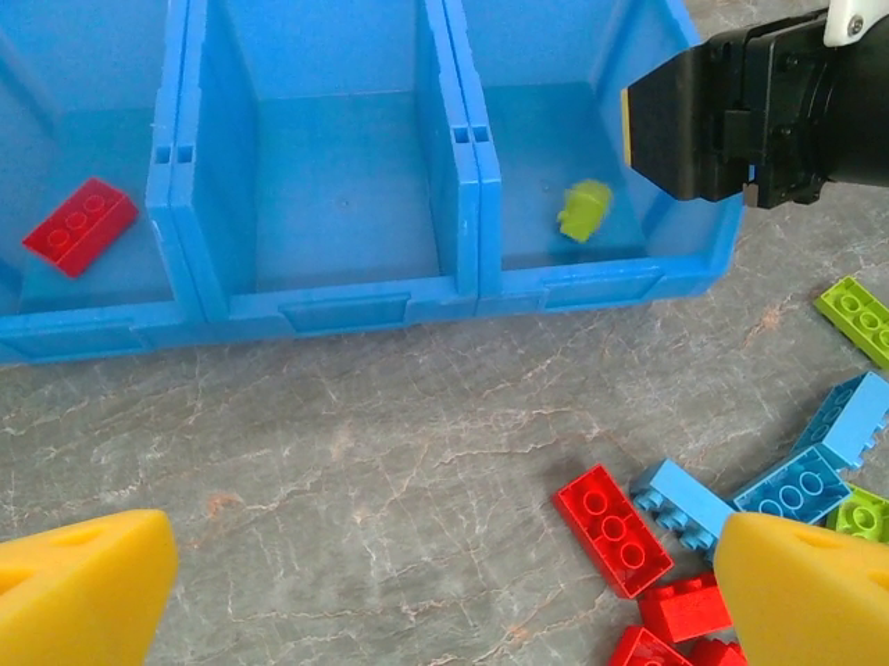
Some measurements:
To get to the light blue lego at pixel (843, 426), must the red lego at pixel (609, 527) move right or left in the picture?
right
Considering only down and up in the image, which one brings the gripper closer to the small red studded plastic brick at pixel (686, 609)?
down
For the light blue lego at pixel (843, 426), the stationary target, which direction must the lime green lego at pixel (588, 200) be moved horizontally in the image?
right
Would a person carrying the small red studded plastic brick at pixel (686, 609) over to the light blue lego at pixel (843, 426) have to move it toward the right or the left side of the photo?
right
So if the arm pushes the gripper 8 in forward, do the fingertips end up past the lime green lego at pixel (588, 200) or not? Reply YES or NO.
NO
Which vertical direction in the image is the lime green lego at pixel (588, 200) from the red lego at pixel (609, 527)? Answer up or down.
up
